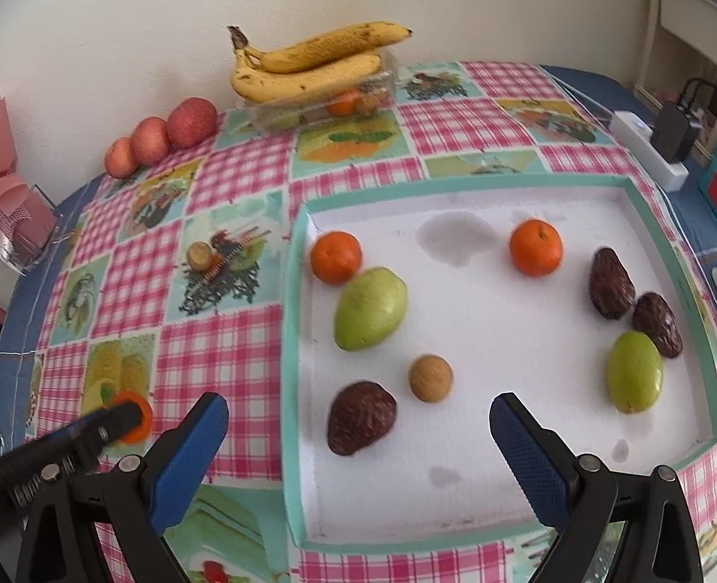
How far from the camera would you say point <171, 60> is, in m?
0.336m
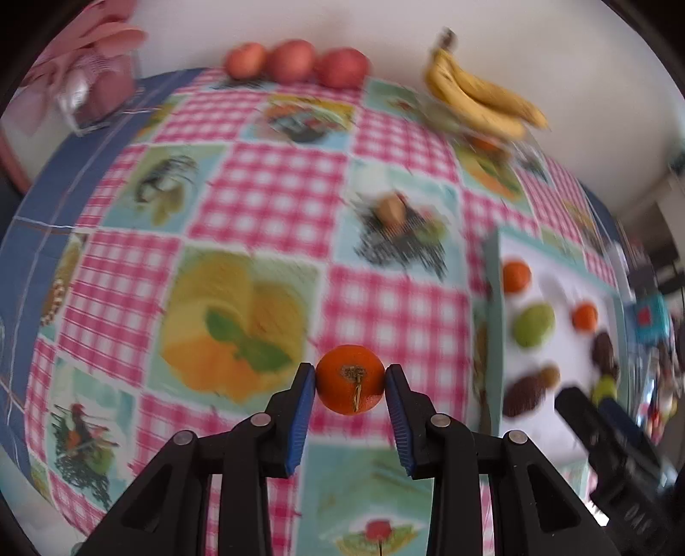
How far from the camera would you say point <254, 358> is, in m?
0.166m
